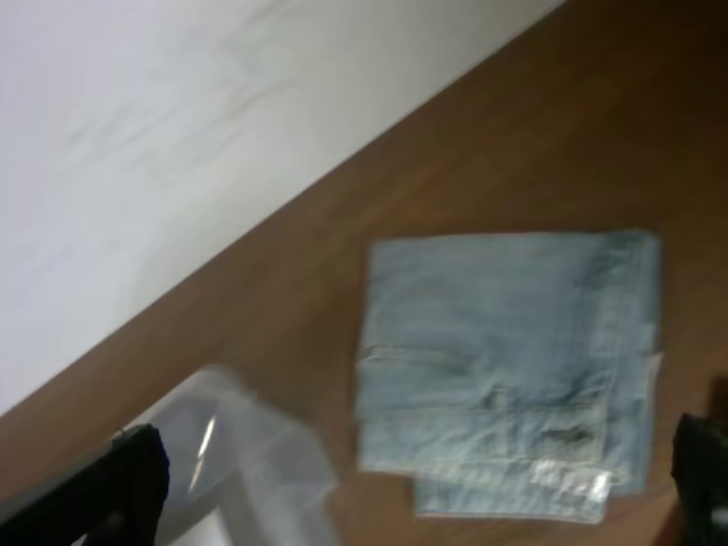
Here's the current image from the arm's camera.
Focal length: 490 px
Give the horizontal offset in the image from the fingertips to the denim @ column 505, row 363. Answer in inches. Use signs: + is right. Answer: +3.2
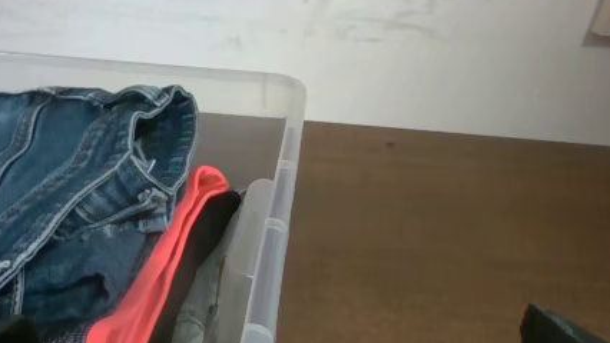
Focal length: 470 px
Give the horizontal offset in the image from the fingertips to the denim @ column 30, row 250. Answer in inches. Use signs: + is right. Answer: -3.7
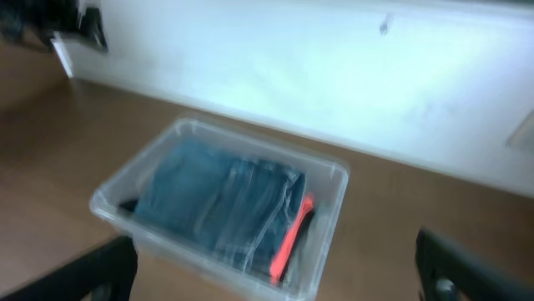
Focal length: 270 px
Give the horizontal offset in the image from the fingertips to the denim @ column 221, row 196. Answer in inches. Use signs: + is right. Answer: -3.3
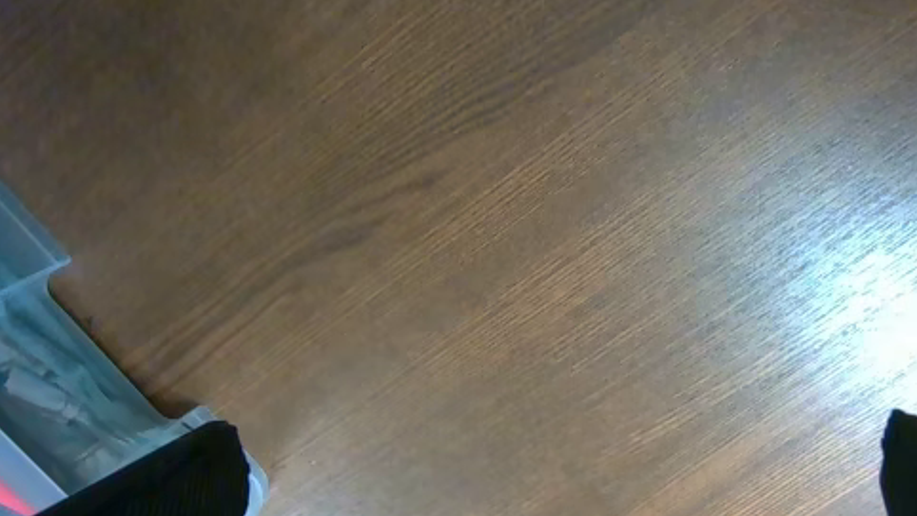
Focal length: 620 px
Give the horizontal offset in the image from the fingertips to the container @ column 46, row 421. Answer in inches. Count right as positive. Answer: -10.4
